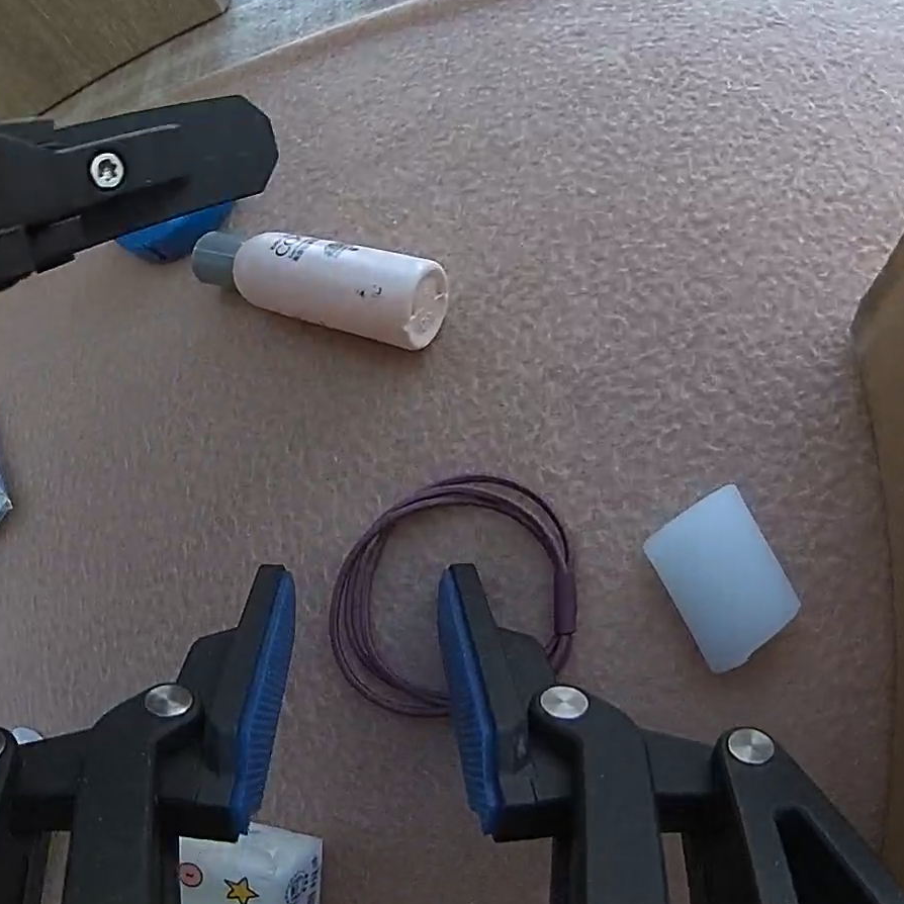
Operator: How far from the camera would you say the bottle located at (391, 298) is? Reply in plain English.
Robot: The z-distance from the camera to the bottle located at (391, 298) is 5.2 inches.
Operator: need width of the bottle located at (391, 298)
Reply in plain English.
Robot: For the bottle located at (391, 298), the width is 0.8 inches.
